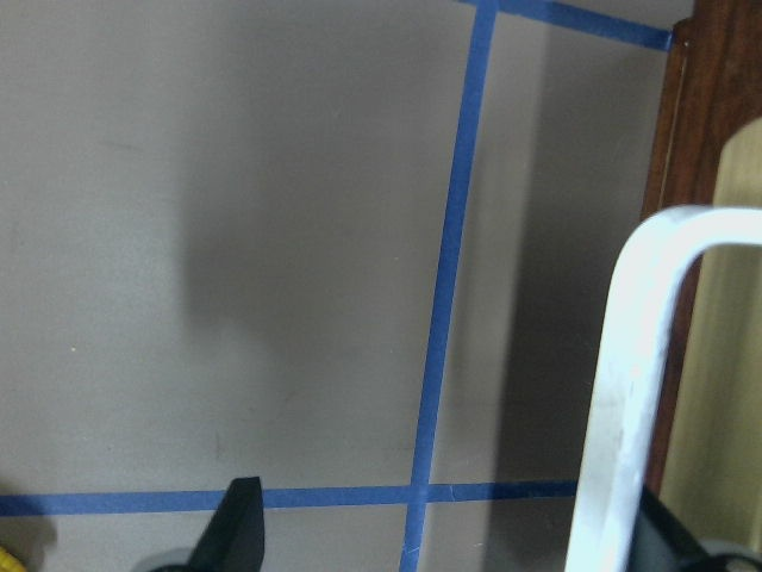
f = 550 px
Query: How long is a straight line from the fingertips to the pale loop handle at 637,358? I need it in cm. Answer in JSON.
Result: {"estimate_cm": 7}
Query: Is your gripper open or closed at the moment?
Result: It looks open.
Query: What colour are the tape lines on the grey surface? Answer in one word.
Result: Blue
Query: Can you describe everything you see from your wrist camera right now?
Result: I see a flat grey surface marked with crossing lines of blue tape, with soft shadows falling across it. On the right, a pale, rounded, bar-like object curves close to the camera, in front of a dark brown edge and a tan surface. Dark gripper tips show at the bottom, and a bit of something yellow is in the lower left corner.
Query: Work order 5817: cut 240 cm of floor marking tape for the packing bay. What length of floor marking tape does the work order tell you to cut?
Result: The work order says to cut 240 cm of tape.
